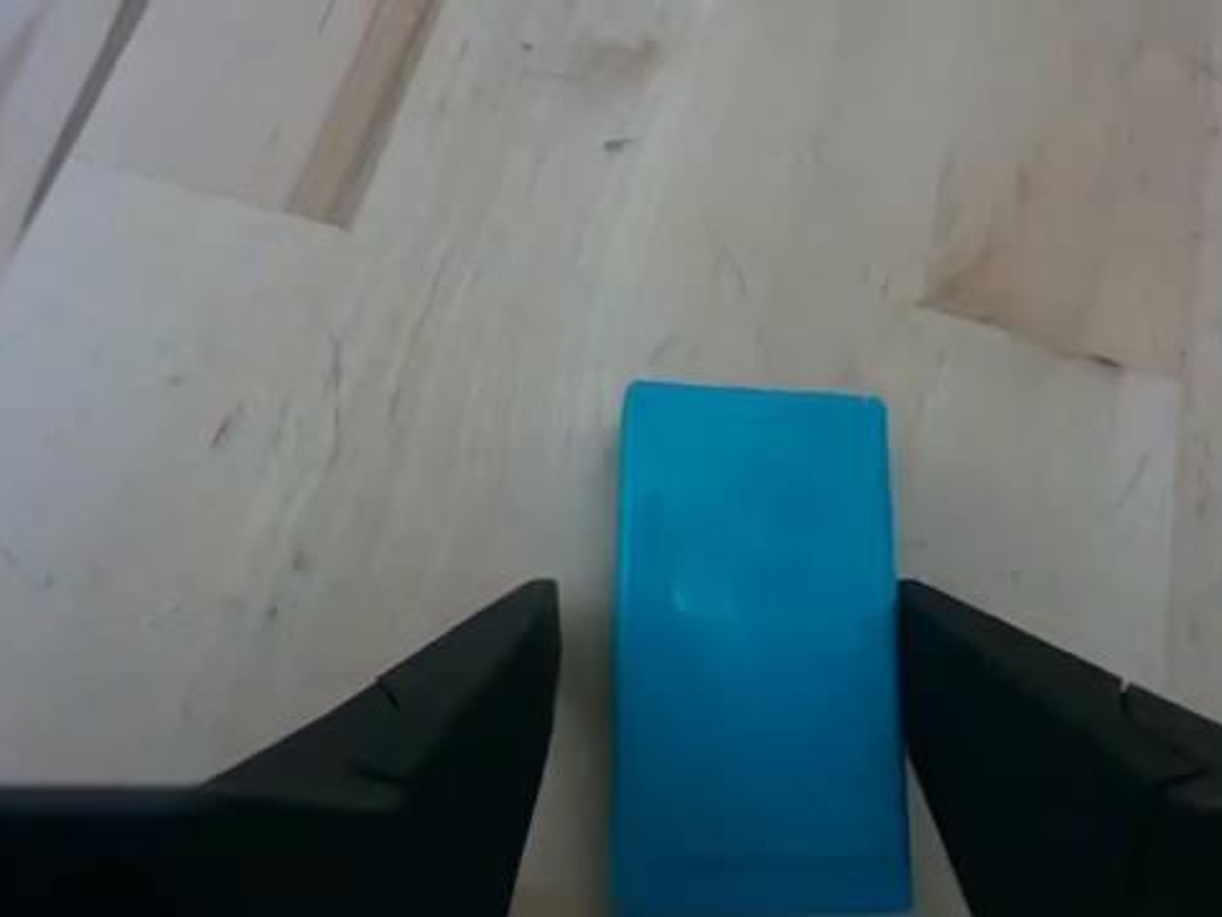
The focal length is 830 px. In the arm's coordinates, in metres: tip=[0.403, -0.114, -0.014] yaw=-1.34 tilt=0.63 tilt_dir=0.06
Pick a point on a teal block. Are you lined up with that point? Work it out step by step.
Teal block: pixel (752, 635)
Spot straight below the gripper: (727, 610)
Offset right in the picture ≈ 0.000 m
Offset up in the picture ≈ -0.004 m
Picture right, in the arm's axes = (cos(yaw), sin(yaw)) = (cos(-1.34), sin(-1.34)) = (0.229, -0.973)
Picture up, in the arm's axes = (-sin(yaw), cos(yaw)) = (0.973, 0.229)
Move = offset right × picture right + offset up × picture up = 0.000 × (0.229, -0.973) + (-0.004) × (0.973, 0.229) = (-0.004, -0.001) m
Goal = tip + move = (0.403, -0.114) + (-0.004, -0.001) = (0.399, -0.115) m
Length of the move = √((-0.004)² + (-0.001)²) = 0.004 m
Lined up (within 0.02 m)? 0.004 < 0.02, so yes
